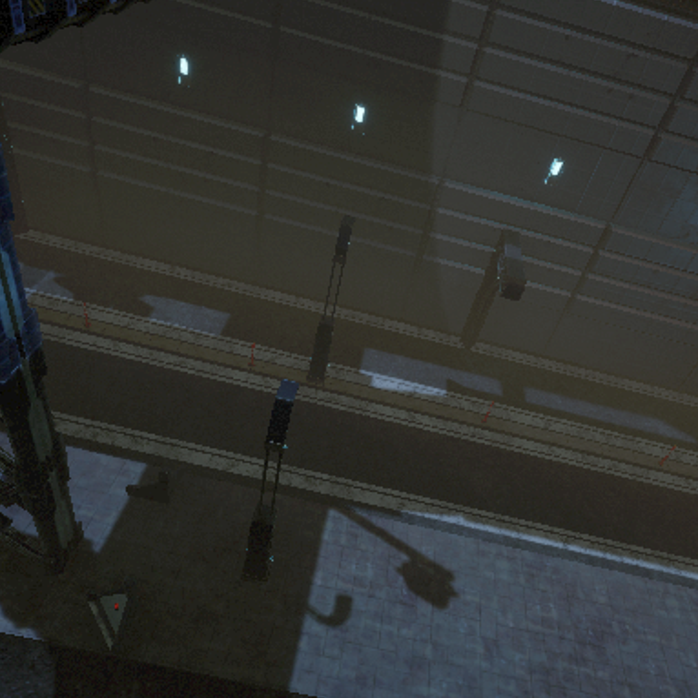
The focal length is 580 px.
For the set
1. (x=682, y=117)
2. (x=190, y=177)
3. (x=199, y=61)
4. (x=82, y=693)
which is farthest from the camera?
(x=190, y=177)

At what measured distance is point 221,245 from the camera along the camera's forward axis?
23.1 m

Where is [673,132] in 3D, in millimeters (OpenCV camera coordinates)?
(10005, -6591, 17873)

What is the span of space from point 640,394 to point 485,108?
1276cm

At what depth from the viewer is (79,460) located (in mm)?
15867

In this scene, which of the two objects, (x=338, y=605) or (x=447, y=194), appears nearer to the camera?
(x=338, y=605)

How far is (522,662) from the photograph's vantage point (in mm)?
13377

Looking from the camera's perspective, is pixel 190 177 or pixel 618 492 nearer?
pixel 618 492

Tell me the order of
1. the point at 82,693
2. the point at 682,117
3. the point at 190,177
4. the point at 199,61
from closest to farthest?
the point at 82,693
the point at 682,117
the point at 199,61
the point at 190,177

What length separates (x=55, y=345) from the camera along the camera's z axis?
19126 millimetres

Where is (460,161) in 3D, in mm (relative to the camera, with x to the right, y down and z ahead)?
(3757, -6144, 19698)

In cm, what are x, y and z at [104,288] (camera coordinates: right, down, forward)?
(-870, -206, 2183)

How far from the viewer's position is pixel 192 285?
23.0 metres

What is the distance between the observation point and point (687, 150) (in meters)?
18.1

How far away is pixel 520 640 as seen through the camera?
45.3ft

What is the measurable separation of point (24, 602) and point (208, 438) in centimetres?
608

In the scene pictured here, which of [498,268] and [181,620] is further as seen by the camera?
[498,268]

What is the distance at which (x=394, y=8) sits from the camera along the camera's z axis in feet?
56.9

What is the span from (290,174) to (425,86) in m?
5.32

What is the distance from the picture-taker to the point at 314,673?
12.5 m

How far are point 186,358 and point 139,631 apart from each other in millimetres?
9277

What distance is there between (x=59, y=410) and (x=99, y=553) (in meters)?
4.96

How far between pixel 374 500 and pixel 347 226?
25.7 feet
